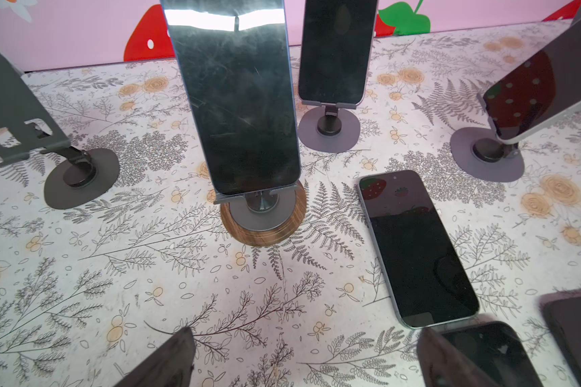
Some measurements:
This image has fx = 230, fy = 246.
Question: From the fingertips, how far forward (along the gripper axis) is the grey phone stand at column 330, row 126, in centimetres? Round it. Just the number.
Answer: 25

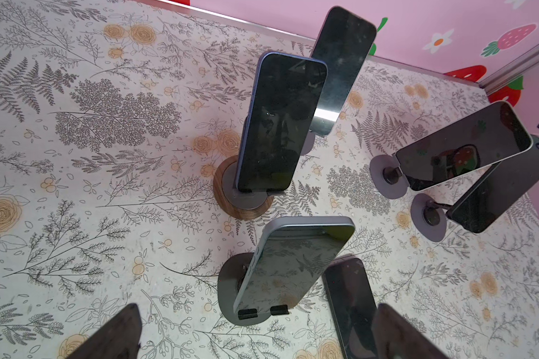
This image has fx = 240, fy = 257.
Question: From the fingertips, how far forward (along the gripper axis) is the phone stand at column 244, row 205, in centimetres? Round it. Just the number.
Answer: 23

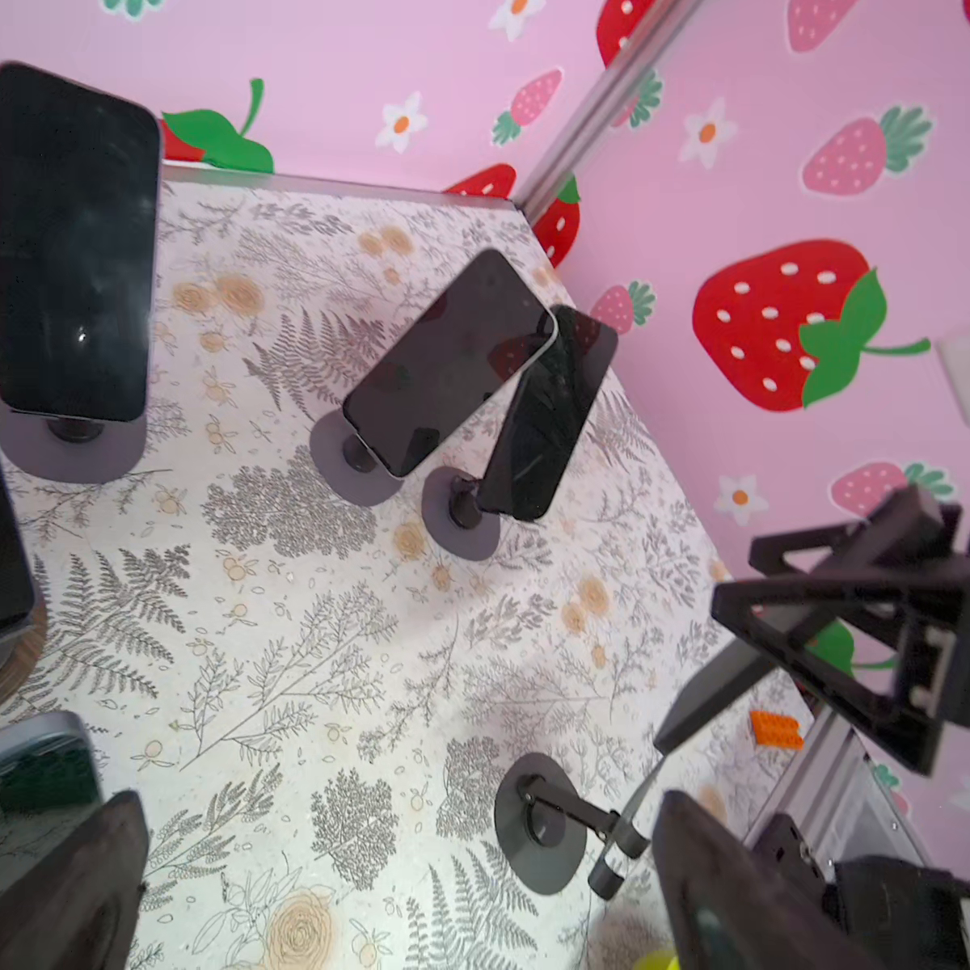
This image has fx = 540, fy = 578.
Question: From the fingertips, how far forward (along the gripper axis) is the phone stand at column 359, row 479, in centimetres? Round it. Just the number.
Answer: 35

